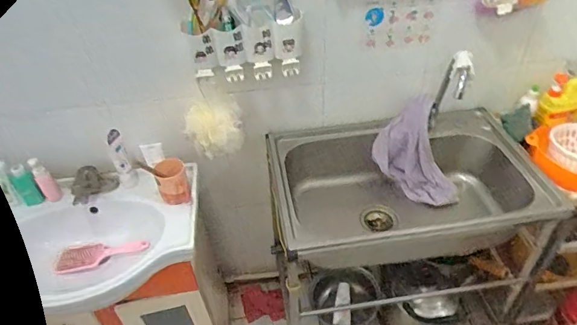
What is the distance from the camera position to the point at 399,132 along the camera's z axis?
1.226m

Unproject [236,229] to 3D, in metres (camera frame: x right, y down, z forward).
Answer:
(-0.189, 0.244, 1.505)

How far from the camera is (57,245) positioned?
1.134 m

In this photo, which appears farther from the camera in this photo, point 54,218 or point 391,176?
point 391,176

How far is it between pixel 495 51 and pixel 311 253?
88.2 centimetres

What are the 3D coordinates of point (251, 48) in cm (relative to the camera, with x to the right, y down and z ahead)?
(-8.9, -27.5, 99.9)

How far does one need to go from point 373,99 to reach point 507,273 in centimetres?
62.6

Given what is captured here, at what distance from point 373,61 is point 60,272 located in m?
1.027

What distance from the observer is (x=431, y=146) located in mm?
1231

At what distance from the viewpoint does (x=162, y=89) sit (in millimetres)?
1107

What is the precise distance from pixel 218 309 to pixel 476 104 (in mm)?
1144

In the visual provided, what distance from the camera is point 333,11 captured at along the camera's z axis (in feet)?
3.397

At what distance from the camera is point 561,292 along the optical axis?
1321 mm

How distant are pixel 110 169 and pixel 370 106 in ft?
2.521

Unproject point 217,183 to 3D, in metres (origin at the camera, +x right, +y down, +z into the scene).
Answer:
(-0.226, 0.066, 1.328)

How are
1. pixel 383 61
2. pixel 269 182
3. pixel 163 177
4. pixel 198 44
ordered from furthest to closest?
pixel 269 182
pixel 383 61
pixel 163 177
pixel 198 44

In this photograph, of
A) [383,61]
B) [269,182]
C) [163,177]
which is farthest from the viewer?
[269,182]

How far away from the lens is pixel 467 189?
1.292 m

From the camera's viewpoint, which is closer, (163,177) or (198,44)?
(198,44)

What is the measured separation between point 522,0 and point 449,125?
0.376 meters

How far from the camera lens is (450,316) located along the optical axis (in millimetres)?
1144

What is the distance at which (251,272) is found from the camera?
164.4 centimetres

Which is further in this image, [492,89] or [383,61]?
[492,89]
